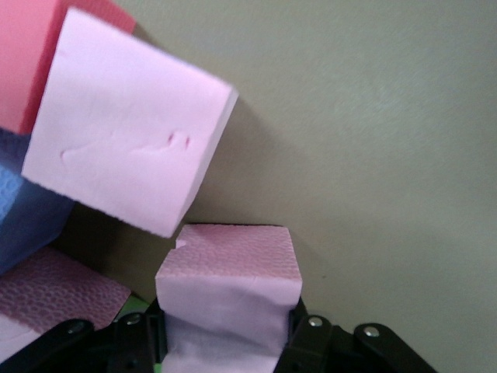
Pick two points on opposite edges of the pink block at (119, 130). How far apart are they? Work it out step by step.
Actual size ≈ 6.2 cm
Opposite edges: (88, 205), (155, 49)
Apparent size = √((155 − 88)² + (205 − 49)²) = 170 px
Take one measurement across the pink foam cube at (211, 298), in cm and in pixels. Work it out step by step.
Actual size ≈ 5.7 cm
Opposite edges: (158, 298), (298, 298)
Apparent size = 298 − 158 = 140 px
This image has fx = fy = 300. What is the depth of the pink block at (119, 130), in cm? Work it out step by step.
Depth = focal length × actual size ÷ apparent size = 300 × 6.2 ÷ 170 = 10.9 cm
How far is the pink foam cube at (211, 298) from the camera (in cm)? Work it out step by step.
Depth = focal length × actual size ÷ apparent size = 300 × 5.7 ÷ 140 = 12.2 cm
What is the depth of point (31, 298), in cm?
14.5
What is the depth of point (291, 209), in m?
0.17
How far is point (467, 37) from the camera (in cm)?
15.3
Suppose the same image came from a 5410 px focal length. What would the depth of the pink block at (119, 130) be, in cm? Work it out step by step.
Depth = focal length × actual size ÷ apparent size = 5410 × 6.2 ÷ 170 = 197.3 cm
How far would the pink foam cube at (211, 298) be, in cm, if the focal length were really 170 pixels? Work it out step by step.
Depth = focal length × actual size ÷ apparent size = 170 × 5.7 ÷ 140 = 6.9 cm
